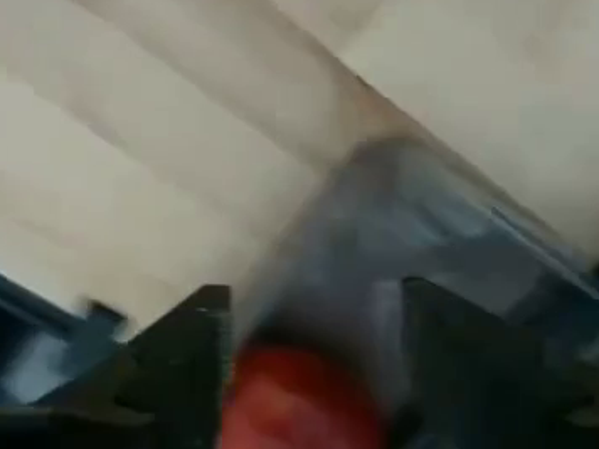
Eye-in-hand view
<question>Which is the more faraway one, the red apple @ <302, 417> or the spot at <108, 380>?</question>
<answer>The red apple @ <302, 417></answer>
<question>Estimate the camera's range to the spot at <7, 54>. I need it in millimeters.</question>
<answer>Approx. 231 millimeters</answer>
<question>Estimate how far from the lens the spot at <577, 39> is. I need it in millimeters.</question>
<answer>Approx. 217 millimeters</answer>
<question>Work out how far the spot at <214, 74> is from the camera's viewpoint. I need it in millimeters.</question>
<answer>Approx. 231 millimeters</answer>
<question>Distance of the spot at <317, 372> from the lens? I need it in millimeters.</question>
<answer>Approx. 258 millimeters</answer>
